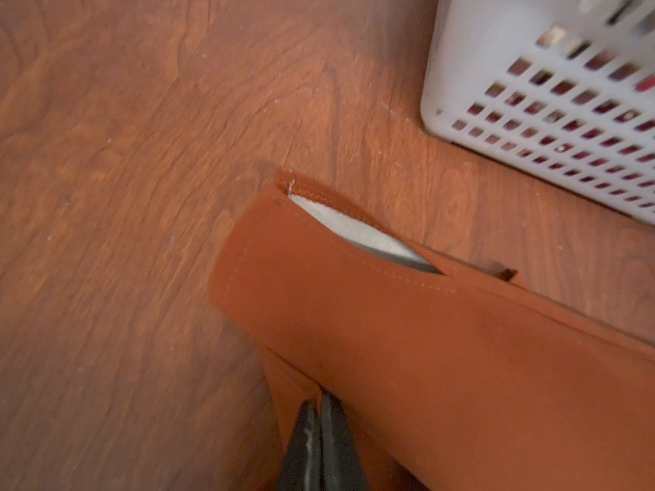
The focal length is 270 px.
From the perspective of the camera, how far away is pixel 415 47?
0.208 metres

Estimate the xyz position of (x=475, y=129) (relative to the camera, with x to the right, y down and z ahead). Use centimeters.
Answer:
(8.6, -6.3, 16.4)

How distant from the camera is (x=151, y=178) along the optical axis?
135mm

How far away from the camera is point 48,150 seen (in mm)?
130

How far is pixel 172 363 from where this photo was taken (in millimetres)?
110

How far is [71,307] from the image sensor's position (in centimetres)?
11.0

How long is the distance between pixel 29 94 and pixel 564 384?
293 millimetres

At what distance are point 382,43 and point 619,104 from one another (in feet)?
0.469

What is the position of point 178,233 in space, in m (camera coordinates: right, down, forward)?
(-0.071, -0.005, 0.128)

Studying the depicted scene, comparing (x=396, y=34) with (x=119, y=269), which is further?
(x=396, y=34)

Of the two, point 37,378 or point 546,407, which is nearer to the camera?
point 37,378

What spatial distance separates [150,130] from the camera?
5.67 inches

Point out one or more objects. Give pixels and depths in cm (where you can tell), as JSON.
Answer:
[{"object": "pale grey-white label", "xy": [355, 233], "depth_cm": 14.0}, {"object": "rust-orange skirt", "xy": [444, 361]}]

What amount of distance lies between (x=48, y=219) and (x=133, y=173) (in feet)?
0.128

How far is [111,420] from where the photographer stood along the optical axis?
3.93 inches

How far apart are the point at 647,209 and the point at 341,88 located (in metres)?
0.201

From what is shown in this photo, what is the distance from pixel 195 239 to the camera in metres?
0.129

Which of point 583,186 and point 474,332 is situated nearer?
point 474,332
